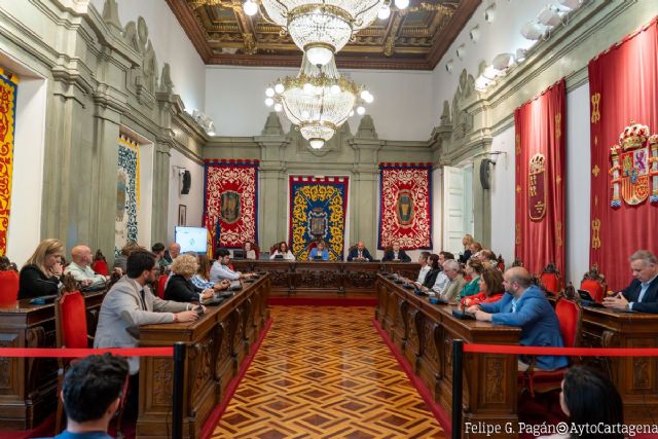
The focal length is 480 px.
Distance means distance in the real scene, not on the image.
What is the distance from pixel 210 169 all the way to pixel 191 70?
260 centimetres

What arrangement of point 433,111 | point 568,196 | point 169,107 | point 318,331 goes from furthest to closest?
point 433,111, point 169,107, point 318,331, point 568,196

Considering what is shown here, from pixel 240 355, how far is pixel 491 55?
6822 mm

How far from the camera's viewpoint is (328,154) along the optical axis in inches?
515

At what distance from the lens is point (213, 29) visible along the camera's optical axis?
11.4m

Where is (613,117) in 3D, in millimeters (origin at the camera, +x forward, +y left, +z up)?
(4934, -2916, 1044)

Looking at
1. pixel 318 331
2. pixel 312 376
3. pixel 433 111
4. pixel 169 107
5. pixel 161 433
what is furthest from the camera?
pixel 433 111

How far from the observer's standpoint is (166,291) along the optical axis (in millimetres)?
4309

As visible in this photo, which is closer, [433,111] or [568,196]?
[568,196]

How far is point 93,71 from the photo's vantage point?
621 cm

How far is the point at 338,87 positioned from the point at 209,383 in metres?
5.18

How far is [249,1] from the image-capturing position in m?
5.44

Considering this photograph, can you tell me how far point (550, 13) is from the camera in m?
5.85

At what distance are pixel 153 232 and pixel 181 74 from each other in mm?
3974

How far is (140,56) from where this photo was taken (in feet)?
23.4

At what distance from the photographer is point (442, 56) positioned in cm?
1209

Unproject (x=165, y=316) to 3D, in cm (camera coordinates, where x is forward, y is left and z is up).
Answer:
(314, 107, -63)

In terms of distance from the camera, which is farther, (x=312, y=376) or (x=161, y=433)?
(x=312, y=376)

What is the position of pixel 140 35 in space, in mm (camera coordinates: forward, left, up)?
(7941, 3115, 3038)

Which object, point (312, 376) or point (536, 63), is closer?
point (312, 376)

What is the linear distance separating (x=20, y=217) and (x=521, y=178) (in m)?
6.53

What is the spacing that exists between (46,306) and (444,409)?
3.11 meters

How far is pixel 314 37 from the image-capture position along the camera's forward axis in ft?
16.2
